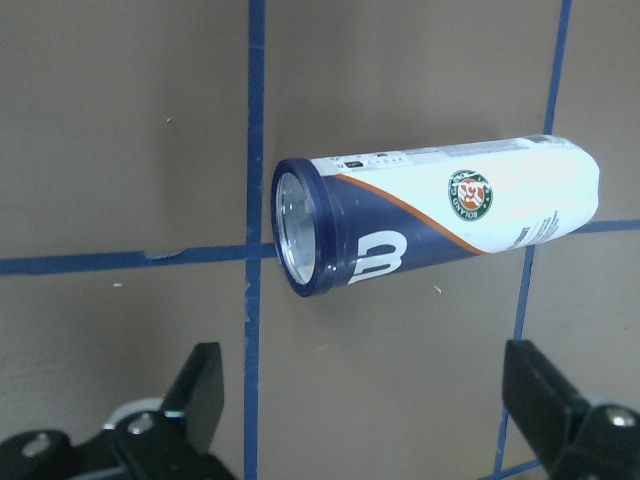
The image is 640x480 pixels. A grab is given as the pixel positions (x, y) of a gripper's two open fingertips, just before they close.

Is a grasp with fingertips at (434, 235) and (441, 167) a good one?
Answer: No

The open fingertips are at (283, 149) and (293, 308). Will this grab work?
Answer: No

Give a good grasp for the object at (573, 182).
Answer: [[446, 128], [448, 266]]

